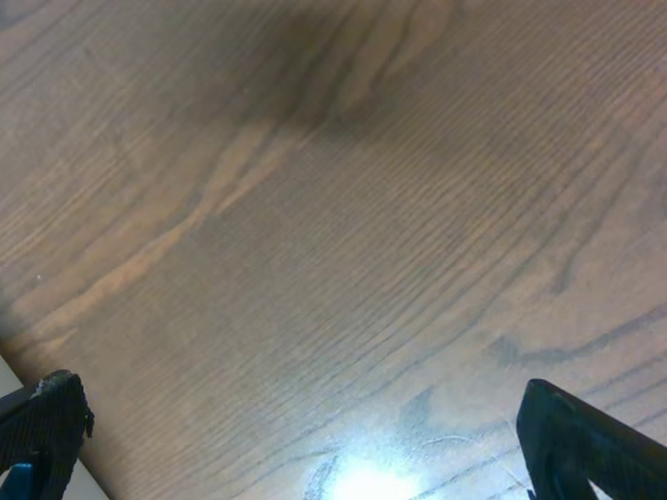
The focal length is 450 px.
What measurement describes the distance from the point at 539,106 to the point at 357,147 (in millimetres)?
118

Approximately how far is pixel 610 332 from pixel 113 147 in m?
0.365

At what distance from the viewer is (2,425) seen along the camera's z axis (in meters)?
0.068

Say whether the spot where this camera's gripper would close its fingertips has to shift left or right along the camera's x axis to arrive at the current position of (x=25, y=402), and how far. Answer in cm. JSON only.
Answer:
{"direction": "left", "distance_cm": 4.5}

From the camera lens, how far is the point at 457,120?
1.000ft

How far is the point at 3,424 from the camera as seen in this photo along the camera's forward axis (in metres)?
0.068

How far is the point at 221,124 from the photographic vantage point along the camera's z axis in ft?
1.069

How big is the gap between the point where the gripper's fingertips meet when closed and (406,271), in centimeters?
21.7

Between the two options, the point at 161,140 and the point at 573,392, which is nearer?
the point at 573,392

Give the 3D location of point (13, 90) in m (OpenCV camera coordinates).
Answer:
(-0.266, -0.133, 0.351)

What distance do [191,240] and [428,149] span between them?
179 mm

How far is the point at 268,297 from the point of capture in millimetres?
313

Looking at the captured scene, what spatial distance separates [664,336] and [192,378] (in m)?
0.302

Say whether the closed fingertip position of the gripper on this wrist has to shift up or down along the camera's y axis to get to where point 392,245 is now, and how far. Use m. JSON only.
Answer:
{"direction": "up", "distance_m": 0.038}

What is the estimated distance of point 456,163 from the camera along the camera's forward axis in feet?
0.995

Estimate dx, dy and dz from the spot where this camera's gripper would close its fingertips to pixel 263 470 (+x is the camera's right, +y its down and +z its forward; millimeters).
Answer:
(-40, 117, 212)

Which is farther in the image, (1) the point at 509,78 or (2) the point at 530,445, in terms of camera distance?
(1) the point at 509,78

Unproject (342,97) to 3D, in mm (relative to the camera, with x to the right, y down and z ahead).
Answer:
(6, -106, 316)

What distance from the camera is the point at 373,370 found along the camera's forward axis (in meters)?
0.302

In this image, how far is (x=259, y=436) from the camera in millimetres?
308

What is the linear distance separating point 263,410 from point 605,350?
22.0 centimetres

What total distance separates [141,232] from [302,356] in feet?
0.497

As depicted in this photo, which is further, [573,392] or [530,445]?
[573,392]

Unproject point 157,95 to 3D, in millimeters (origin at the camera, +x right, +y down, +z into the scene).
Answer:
(-135, -119, 334)

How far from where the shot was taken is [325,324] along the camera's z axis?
30.7cm

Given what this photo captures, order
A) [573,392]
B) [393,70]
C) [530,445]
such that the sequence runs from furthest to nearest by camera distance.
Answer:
[393,70] → [573,392] → [530,445]

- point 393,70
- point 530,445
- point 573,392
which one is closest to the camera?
point 530,445
